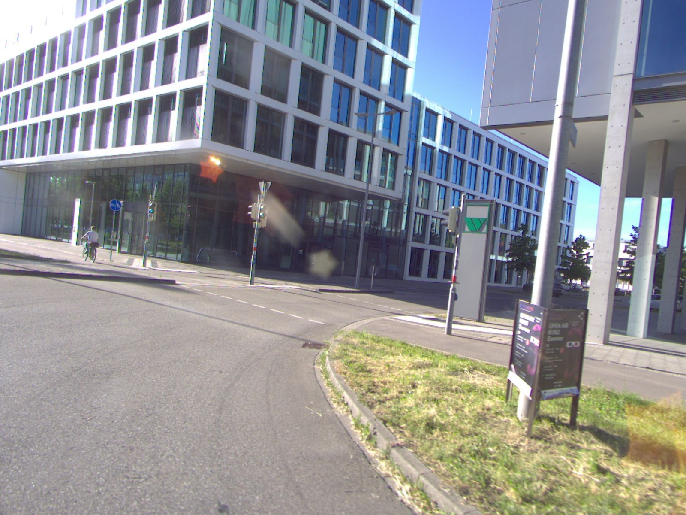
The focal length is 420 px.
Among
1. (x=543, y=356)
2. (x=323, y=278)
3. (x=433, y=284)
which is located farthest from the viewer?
(x=433, y=284)

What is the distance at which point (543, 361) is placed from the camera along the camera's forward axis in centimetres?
376

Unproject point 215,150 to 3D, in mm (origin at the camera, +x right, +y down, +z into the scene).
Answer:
(-7242, -5818, 24820)

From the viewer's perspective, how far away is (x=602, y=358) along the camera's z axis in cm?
943

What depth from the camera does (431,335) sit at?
34.0ft

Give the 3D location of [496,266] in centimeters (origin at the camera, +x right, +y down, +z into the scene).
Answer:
(1948, 111, 5241)

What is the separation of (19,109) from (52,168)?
26.3 ft

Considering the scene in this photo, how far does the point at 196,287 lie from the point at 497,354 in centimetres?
993

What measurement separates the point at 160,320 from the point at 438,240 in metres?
40.3

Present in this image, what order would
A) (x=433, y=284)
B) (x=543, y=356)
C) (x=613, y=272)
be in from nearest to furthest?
(x=543, y=356) → (x=613, y=272) → (x=433, y=284)

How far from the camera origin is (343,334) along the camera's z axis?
30.1 feet

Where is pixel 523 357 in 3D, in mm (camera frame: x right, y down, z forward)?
(1830, 972, 4149)

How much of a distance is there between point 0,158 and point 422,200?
43.2 m

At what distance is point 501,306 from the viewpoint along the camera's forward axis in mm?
24447

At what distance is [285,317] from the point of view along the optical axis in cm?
1071

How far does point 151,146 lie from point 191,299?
64.0 feet

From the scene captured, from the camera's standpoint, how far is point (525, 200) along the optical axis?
55.8 meters

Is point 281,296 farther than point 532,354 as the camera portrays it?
Yes

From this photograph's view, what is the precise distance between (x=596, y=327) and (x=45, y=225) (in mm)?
55072

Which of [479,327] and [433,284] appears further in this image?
[433,284]

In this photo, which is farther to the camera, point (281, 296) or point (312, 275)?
point (312, 275)

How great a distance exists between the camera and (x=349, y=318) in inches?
478

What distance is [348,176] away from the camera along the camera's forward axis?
3111 centimetres
